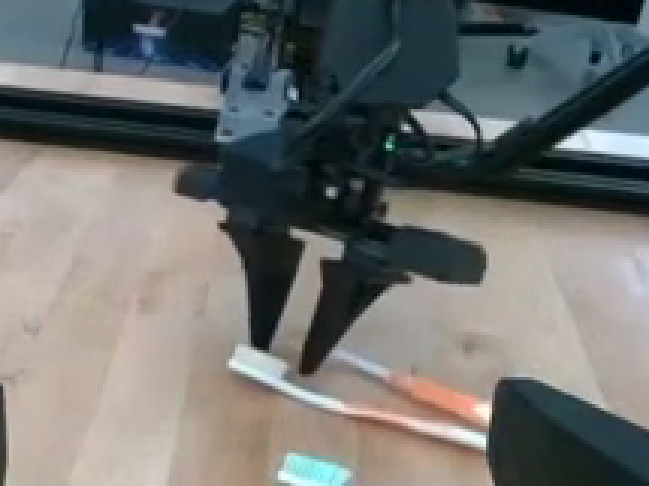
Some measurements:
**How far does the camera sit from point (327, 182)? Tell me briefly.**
Point (327, 182) lies at roughly 0.539 m from the camera.

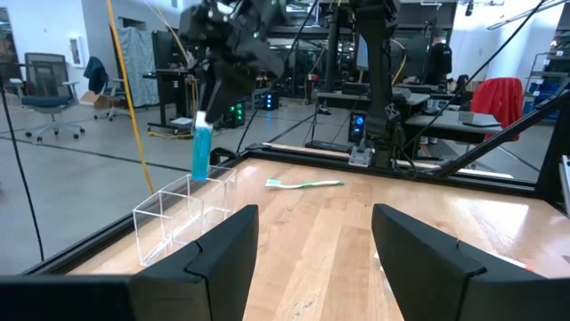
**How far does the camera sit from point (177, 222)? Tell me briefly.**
Point (177, 222) lies at roughly 0.461 m from the camera.

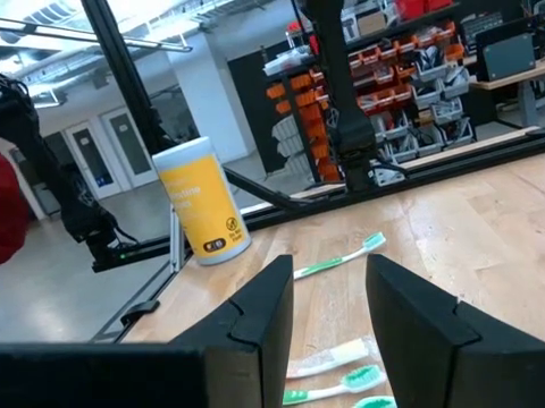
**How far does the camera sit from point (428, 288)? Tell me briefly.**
Point (428, 288) lies at roughly 0.079 m from the camera.

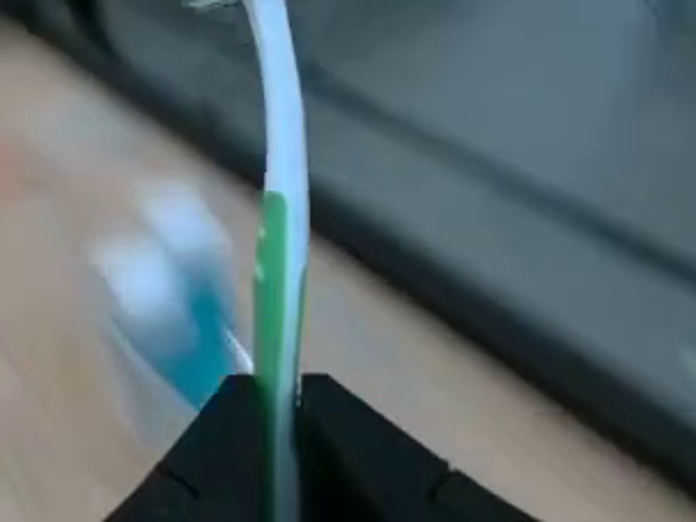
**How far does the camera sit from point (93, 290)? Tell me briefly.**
Point (93, 290) lies at roughly 0.361 m from the camera.

